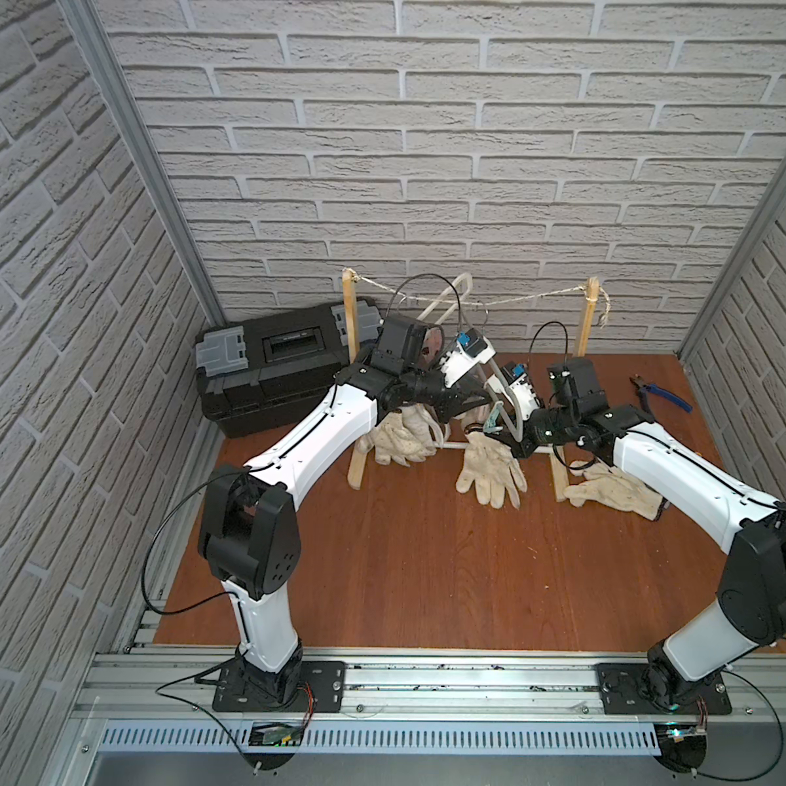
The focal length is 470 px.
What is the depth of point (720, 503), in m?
0.492
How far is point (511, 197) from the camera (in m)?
0.955
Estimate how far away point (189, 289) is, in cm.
106.3
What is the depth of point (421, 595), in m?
0.850
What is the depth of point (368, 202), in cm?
96.2
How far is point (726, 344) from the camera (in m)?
1.108
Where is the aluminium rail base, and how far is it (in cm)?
(479, 716), 74.8 cm
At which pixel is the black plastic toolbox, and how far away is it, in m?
(265, 377), 0.950 m
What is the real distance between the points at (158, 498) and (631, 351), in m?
1.164
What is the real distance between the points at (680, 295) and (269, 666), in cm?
112.8
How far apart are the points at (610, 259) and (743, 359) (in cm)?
36.4
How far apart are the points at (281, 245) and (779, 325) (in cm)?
104.0
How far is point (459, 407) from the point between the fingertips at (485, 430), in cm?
10.7
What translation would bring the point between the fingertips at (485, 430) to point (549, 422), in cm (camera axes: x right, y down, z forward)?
8.6, -2.0, -11.2
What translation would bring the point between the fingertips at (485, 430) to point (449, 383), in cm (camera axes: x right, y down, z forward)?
-6.7, -8.0, -11.0
